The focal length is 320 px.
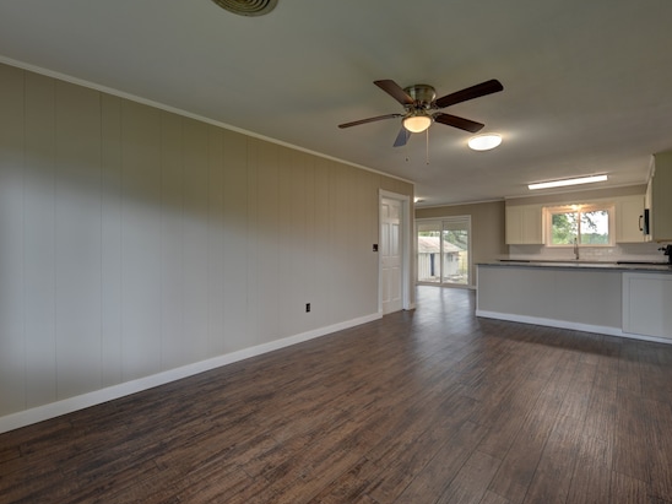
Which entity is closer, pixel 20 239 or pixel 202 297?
pixel 20 239

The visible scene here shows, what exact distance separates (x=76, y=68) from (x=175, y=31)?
3.27 feet

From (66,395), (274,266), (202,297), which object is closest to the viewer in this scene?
(66,395)

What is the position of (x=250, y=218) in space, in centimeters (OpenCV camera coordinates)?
(-96, -37, 361)

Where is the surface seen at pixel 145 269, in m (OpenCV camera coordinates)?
(-1.67, 0.15, 2.84)

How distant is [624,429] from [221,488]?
2.60m

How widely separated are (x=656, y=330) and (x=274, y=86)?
17.7 feet

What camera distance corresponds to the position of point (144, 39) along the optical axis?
2003mm

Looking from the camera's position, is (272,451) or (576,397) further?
(576,397)

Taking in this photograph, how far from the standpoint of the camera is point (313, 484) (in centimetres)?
170

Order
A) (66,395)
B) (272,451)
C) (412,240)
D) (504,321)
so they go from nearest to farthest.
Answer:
(272,451), (66,395), (504,321), (412,240)

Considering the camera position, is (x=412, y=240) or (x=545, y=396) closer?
(x=545, y=396)

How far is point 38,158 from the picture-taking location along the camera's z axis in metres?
2.34

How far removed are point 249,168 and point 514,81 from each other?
2650 millimetres

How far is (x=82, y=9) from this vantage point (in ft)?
5.76

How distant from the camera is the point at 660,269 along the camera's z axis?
13.2 ft

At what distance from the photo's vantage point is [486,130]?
338cm

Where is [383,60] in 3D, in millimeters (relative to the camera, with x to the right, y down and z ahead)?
(325, -1303, 2149)

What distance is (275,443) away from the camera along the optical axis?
6.77 ft

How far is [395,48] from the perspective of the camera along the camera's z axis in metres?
2.02

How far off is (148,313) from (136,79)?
1914mm

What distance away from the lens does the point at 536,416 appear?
2313mm

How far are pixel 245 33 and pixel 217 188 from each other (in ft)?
5.50
